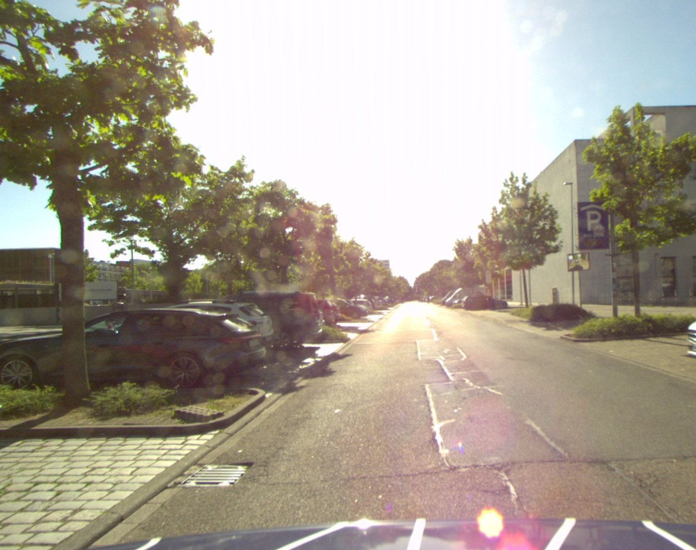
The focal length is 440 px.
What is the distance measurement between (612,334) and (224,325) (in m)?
10.7

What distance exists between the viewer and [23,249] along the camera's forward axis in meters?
60.2

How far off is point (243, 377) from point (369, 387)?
7.49ft

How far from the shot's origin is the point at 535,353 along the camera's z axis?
10911 mm

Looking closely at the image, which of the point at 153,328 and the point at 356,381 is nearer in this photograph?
the point at 356,381

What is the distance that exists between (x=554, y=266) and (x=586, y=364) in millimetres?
40887

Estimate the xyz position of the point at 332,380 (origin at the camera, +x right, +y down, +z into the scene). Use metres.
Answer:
(-0.25, 2.21, 9.25)

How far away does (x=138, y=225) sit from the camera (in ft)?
79.7

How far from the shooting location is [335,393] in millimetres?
7996

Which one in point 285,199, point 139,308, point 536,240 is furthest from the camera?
point 139,308

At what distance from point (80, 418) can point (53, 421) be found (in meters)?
0.31

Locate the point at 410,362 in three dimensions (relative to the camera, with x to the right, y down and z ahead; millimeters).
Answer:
(1621, 2196, 10876)

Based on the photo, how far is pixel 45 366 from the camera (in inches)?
338

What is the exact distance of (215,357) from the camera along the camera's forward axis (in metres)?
8.20

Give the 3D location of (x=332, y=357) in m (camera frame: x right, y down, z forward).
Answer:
(-0.34, 2.37, 12.77)

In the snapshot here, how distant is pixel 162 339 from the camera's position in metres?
8.44

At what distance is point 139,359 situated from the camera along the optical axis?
830 cm

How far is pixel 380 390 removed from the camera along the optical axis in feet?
25.7

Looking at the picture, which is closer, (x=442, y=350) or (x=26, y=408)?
(x=26, y=408)

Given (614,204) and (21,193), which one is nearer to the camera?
(21,193)

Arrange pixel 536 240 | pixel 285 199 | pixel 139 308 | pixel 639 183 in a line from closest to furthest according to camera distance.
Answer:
pixel 639 183 → pixel 285 199 → pixel 536 240 → pixel 139 308

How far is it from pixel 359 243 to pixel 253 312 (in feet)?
58.8

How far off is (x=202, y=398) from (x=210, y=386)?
1.48m
